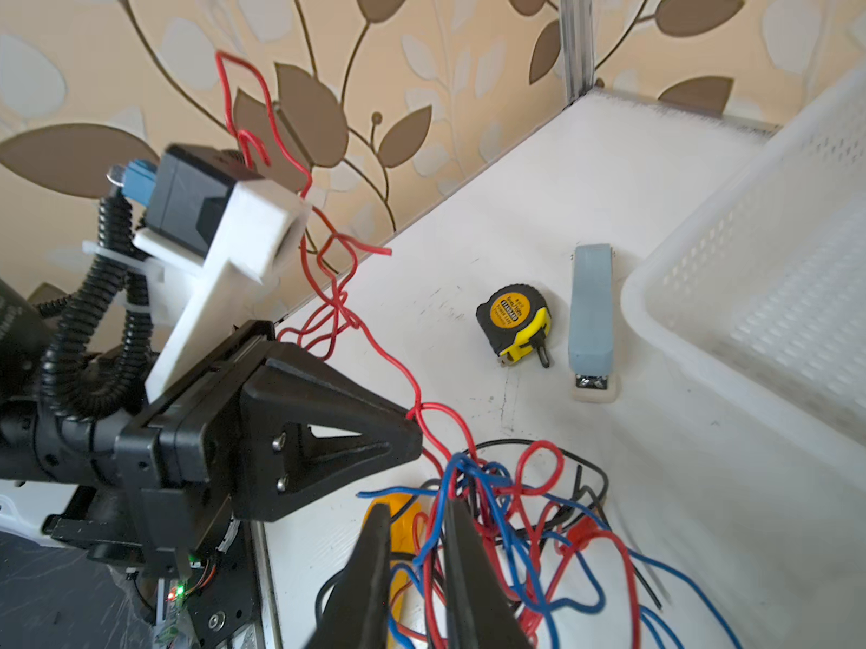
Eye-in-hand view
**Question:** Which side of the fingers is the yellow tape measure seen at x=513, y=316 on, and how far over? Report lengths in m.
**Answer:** 0.102 metres right

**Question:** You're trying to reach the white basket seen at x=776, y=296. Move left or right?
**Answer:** right

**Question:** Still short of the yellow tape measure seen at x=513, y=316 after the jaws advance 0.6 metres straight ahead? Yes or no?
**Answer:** no

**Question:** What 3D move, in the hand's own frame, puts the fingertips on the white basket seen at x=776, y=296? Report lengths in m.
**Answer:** 0.313 metres right, 0.040 metres down, 0.222 metres forward

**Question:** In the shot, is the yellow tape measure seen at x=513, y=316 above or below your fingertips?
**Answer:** above

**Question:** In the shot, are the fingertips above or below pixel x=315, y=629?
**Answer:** above

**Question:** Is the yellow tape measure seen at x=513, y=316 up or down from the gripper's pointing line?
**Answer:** down

